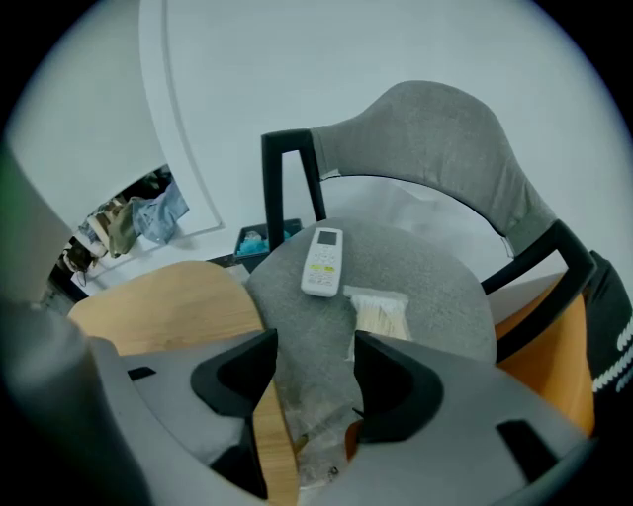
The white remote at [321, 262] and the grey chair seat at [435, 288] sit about one hundred ninety-seven millimetres from each other.
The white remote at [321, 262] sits two hundred twenty-three millimetres from the camera.
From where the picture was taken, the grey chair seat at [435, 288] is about two hundred ten millimetres away.
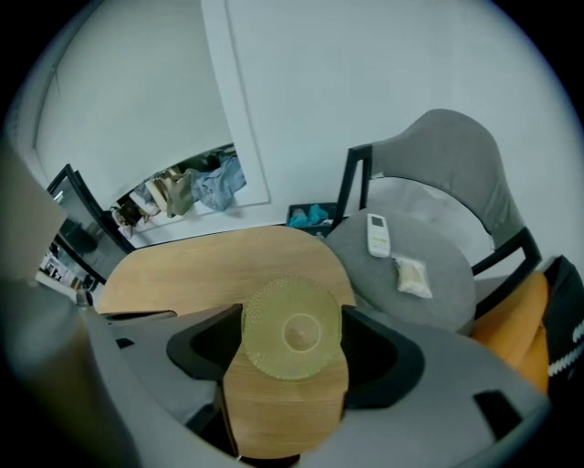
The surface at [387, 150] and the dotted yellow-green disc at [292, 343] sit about five hundred eight millimetres from each other.
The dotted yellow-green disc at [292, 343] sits eighty millimetres from the camera.
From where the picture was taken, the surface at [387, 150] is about three hundred thirty-one millimetres away.
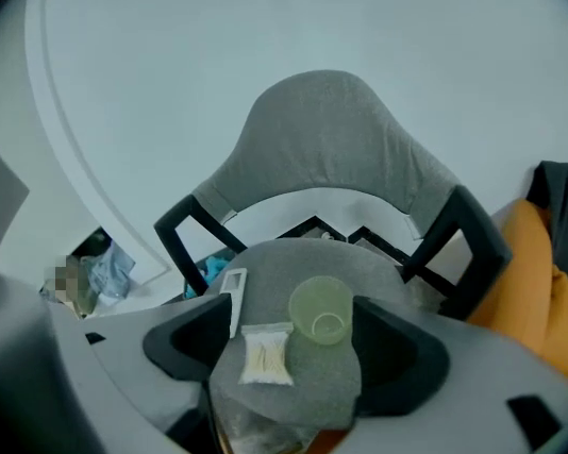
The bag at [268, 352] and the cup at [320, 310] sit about one hundred nine millimetres from each other.
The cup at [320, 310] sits two hundred sixty-two millimetres from the camera.
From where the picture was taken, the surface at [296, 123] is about three hundred twenty-nine millimetres away.
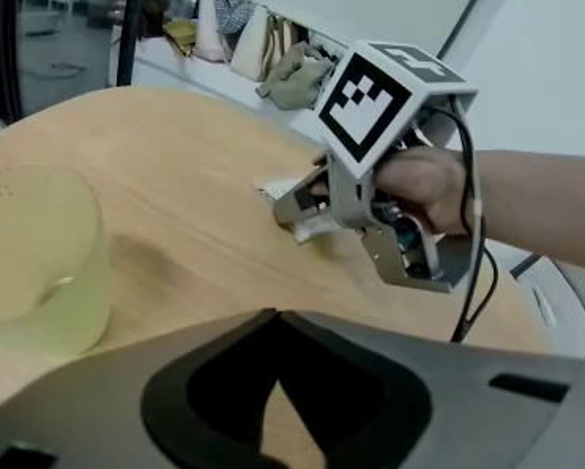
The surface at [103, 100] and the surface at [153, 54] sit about seven hundred twenty millimetres from each other.
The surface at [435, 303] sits two hundred ninety-four millimetres from the camera.
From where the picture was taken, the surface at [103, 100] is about two hundred forty-five millimetres away.
